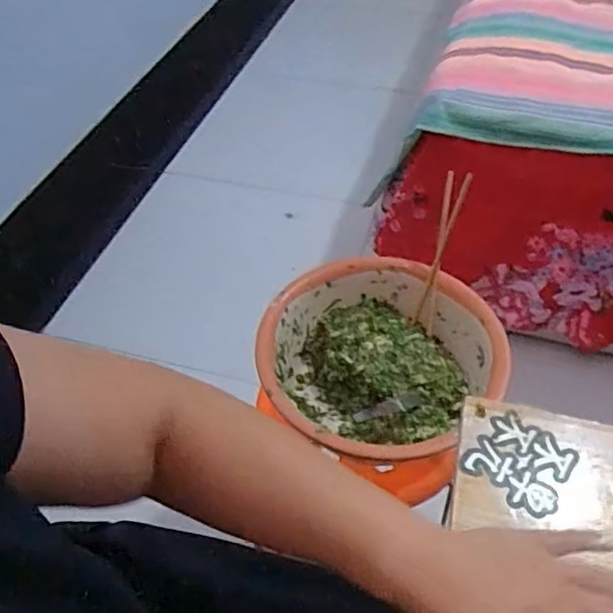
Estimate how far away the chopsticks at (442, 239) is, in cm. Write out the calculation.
Opposite edges: (470, 173), (427, 335)
Real size ≈ 21.7 cm
Apparent size = √((470 − 427)² + (335 − 173)²) = 168 px
Focal length ≈ 600 px
Distance from the camera = focal length × real size / apparent size = 600 × 21.7 / 168 = 77.5 cm
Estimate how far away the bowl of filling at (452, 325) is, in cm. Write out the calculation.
Opposite edges: (253, 355), (510, 355)
Real size ≈ 32.5 cm
Apparent size = 510 − 253 = 257 px
Distance from the camera = focal length × real size / apparent size = 600 × 32.5 / 257 = 75.9 cm
